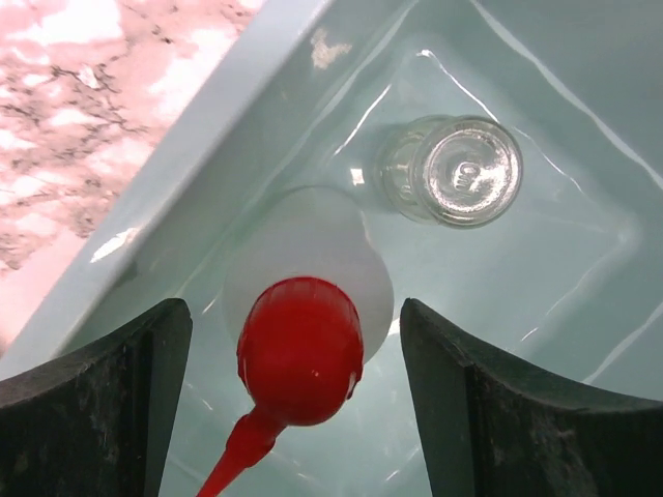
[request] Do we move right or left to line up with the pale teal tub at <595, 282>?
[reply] right
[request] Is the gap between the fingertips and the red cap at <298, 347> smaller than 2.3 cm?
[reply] no
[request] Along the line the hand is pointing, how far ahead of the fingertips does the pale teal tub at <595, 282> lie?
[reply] 6.2 cm
